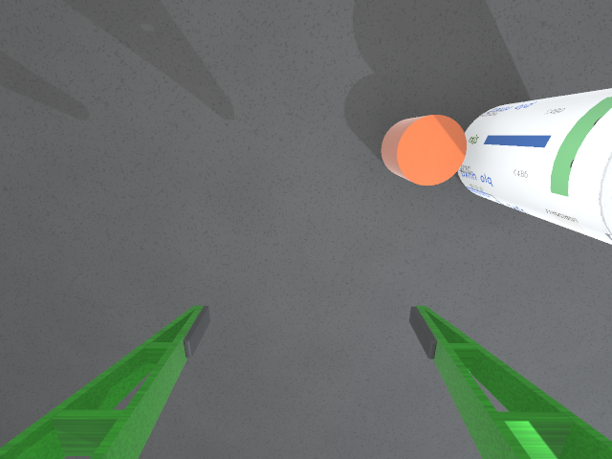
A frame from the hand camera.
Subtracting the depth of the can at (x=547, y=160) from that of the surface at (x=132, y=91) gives 0.077 m.
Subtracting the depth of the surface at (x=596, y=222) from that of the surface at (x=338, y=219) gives 0.119 m.
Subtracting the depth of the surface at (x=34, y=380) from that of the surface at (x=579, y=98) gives -0.156 m.
